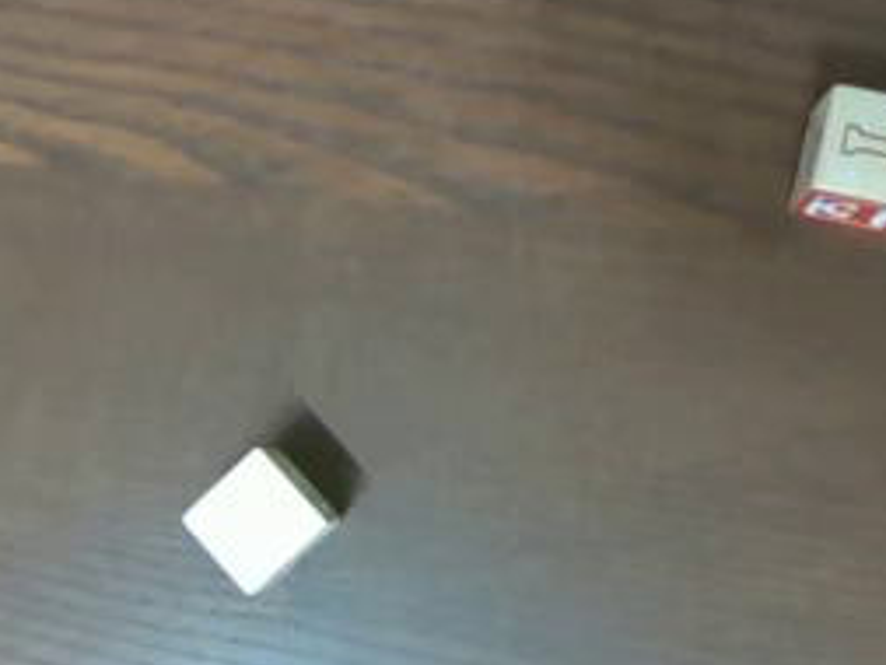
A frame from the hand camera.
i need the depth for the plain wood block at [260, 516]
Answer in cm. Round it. 32
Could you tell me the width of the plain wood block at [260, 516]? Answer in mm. 33
